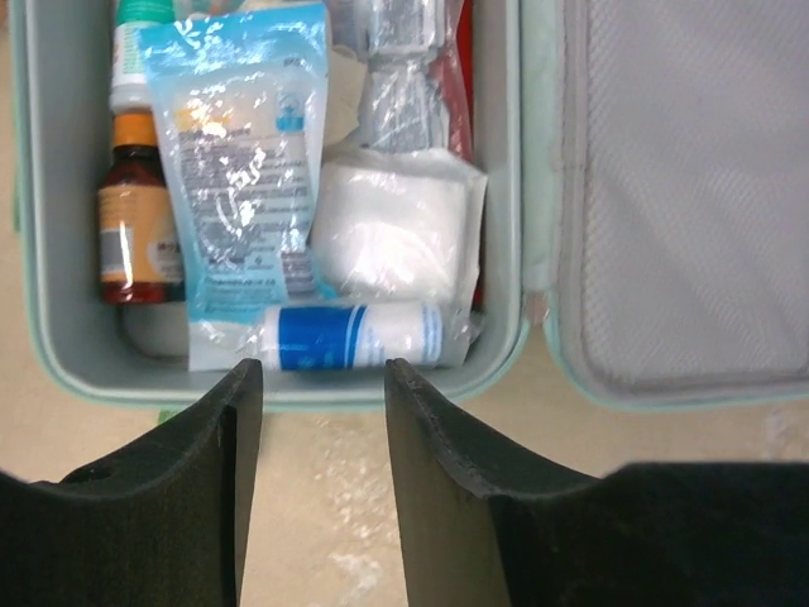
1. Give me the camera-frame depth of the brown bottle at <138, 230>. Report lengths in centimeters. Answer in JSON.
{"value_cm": 27.7}
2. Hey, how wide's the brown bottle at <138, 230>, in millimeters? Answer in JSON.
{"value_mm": 36}
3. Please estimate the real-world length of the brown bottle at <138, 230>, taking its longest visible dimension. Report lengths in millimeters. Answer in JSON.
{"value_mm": 98}
